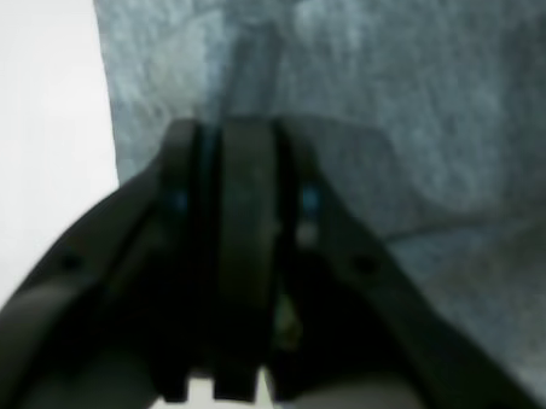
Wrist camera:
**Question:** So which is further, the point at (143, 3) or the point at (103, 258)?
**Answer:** point at (143, 3)

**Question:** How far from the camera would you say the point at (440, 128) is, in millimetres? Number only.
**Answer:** 124

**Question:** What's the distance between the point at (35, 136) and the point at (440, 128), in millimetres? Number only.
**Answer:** 93

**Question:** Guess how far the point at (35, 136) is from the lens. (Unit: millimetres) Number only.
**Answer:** 154

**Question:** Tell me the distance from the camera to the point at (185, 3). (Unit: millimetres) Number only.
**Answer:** 123

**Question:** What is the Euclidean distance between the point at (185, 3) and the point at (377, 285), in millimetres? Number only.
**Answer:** 69

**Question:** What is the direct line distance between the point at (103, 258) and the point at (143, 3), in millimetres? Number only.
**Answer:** 59

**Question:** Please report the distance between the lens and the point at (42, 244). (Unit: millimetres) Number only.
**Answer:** 166

